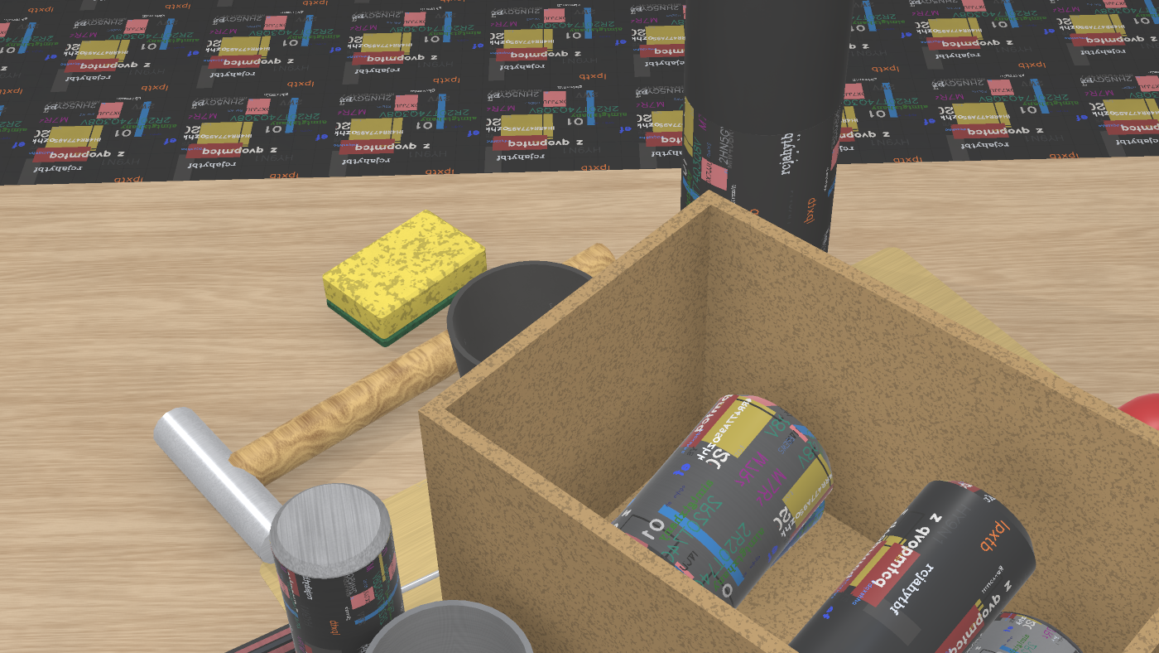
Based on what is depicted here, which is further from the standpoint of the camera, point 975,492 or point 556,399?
point 556,399

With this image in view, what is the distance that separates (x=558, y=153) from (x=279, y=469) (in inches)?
64.34

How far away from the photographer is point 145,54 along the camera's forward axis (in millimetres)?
2724

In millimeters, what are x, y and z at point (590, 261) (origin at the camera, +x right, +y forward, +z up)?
(7, 1022, 39)

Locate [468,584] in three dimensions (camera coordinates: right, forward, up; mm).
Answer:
(-52, 798, -122)

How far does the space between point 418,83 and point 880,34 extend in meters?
0.75

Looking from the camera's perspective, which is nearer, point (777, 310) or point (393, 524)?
point (777, 310)

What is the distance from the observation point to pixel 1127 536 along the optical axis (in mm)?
754

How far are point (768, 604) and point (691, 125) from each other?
0.26 meters

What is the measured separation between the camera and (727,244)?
0.84 metres

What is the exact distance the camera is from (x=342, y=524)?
0.74m

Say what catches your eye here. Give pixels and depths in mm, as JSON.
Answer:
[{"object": "sponge", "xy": [403, 277], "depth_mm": 1013}]

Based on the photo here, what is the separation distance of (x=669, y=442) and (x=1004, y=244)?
28.4 centimetres

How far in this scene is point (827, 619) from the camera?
0.72m

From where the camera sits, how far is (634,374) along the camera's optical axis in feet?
2.80

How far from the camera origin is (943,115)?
2.56m

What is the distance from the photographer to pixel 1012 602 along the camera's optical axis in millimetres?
836
